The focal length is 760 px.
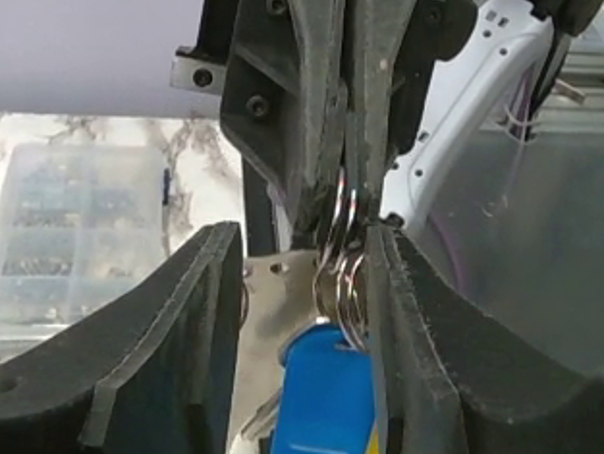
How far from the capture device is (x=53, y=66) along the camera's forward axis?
0.782m

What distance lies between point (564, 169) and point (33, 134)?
1.874ft

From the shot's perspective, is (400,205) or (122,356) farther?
(400,205)

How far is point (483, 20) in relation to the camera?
54.0 centimetres

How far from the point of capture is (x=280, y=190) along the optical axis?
18.4 cm

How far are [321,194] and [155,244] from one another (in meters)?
0.532

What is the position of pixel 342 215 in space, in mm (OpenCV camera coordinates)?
(8, -3, 157)

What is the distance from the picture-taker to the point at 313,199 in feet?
0.515

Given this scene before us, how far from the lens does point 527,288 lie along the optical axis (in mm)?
715

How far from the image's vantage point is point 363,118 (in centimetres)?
16.4

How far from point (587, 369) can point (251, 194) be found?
1.146 feet

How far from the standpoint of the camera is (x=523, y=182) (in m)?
0.814

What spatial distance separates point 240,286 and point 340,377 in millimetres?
32

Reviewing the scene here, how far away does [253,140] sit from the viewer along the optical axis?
0.695 feet

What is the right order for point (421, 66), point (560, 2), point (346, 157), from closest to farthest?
point (346, 157)
point (421, 66)
point (560, 2)

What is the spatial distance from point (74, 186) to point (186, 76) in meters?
0.503

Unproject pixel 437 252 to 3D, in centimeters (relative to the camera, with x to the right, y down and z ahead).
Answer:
(13.1, 2.3, 73.3)

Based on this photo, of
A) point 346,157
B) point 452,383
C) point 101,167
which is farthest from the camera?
point 101,167

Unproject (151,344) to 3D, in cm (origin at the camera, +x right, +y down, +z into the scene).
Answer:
(-1.7, 1.3, 9.0)

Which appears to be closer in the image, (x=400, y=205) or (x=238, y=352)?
(x=238, y=352)

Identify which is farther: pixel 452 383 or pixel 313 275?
pixel 313 275

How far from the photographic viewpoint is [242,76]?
21.7 cm

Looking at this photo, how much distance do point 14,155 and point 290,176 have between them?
1.999 ft
